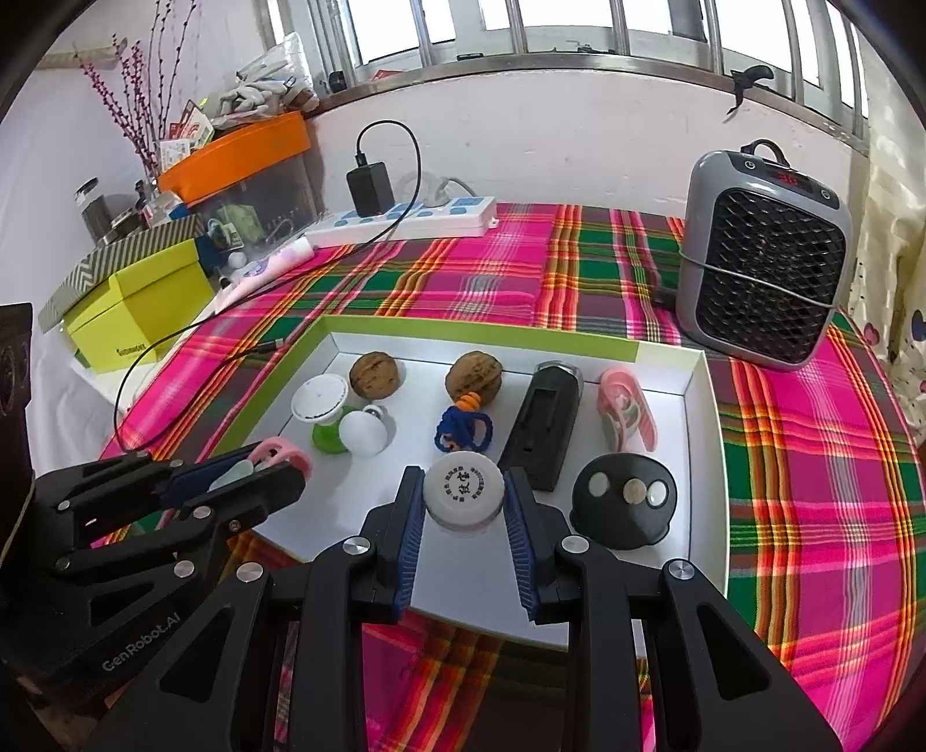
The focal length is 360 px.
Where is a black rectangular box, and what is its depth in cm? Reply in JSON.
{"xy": [541, 423], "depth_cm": 16.0}
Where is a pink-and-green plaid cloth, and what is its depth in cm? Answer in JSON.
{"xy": [521, 278], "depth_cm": 28.7}
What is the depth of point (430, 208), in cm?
38.1
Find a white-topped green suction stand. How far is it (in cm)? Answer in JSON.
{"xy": [320, 405], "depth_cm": 17.1}
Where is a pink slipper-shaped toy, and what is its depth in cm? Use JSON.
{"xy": [628, 414], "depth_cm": 15.6}
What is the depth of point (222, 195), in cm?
38.5
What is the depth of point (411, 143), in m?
0.45
